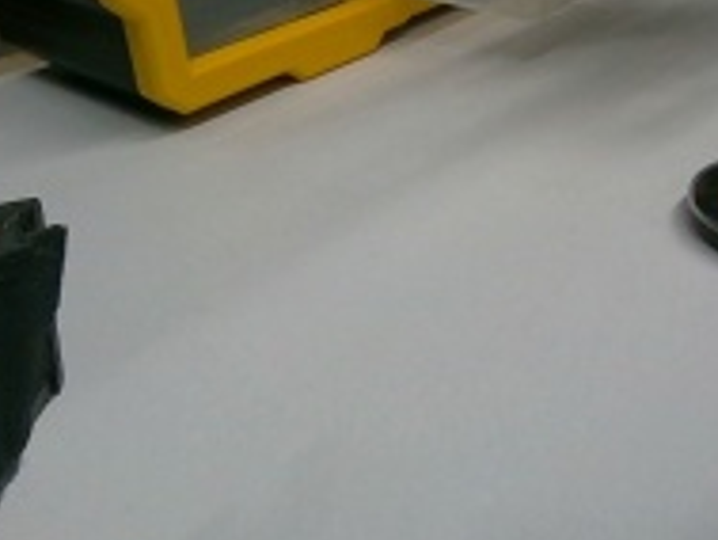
Q: distance between the surface at [305, 450] and the surface at [85, 302]? -> The surface at [85, 302] lies at a distance from the surface at [305, 450] of about 9.5 centimeters.
whether the surface at [245, 85] is farther from the viewer than the surface at [81, 283]
Yes or no? -> yes
How far is the surface at [260, 347] from me, looking through this camera? -> The distance from the camera to the surface at [260, 347] is 22.2 centimeters.
Give me the direct distance from the surface at [260, 347] to the surface at [499, 351]. -> The surface at [499, 351] lies at a distance from the surface at [260, 347] of about 6.3 centimeters.
What's the camera's distance to the surface at [499, 351]? -> The depth of the surface at [499, 351] is 21.2 centimeters.
What distance is the surface at [85, 302] from the camera at? -> The surface at [85, 302] sits 24.7 centimeters from the camera.
What's the distance between the surface at [491, 108] and the surface at [81, 283]? -> In the real scene, the surface at [491, 108] and the surface at [81, 283] are separated by 17.8 centimeters, point to point.
